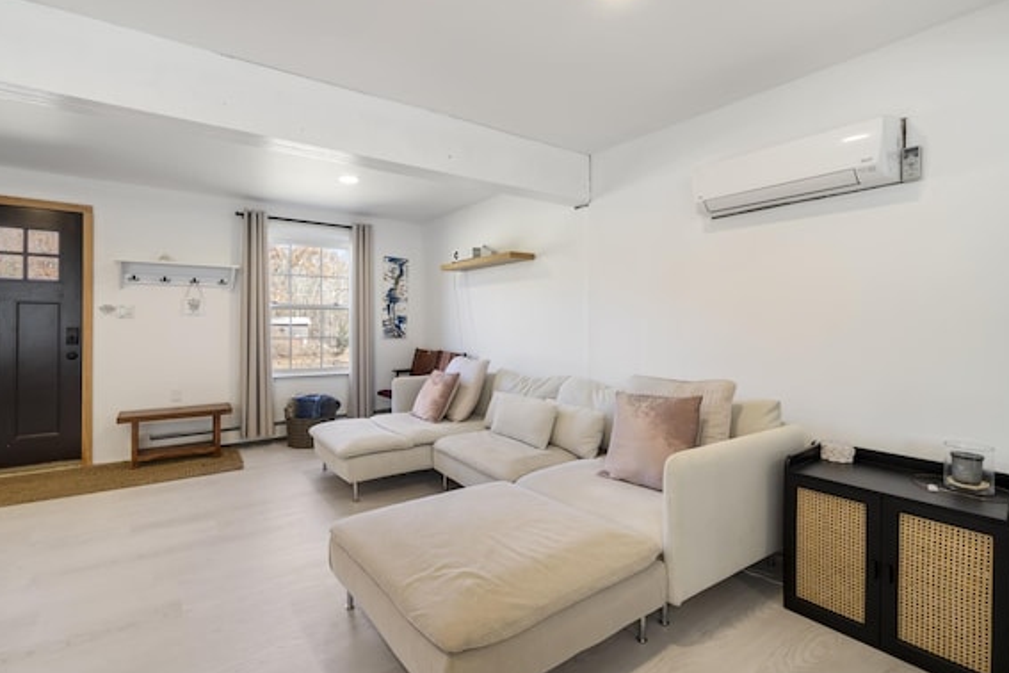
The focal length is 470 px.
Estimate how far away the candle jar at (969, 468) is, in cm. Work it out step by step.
Edge pixels: (969, 443), (969, 493)
Real span: about 18.6 cm
Span in the image = 493 - 443 = 50 px
Distance from the camera = focal length * real span / span in the image = 470 * 18.6 / 50 = 174.8 cm
